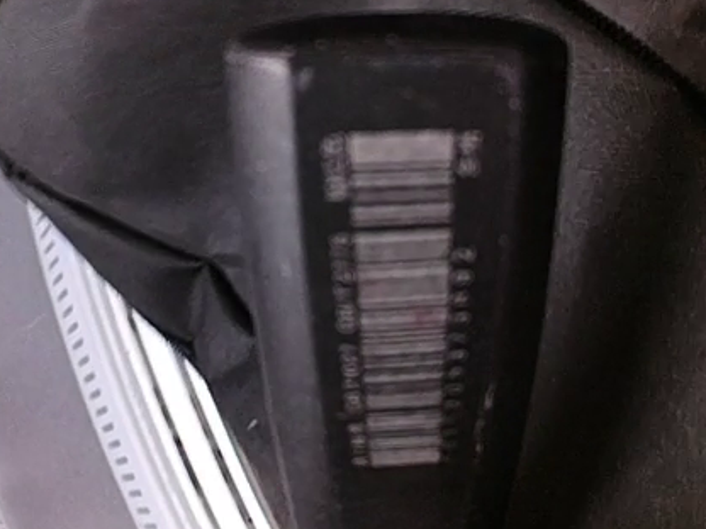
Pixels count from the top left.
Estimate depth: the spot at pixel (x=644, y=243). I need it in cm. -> 6.7 centimetres.
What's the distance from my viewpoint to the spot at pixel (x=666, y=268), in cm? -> 6.5 centimetres.
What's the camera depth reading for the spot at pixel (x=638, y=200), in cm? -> 6.9 centimetres.
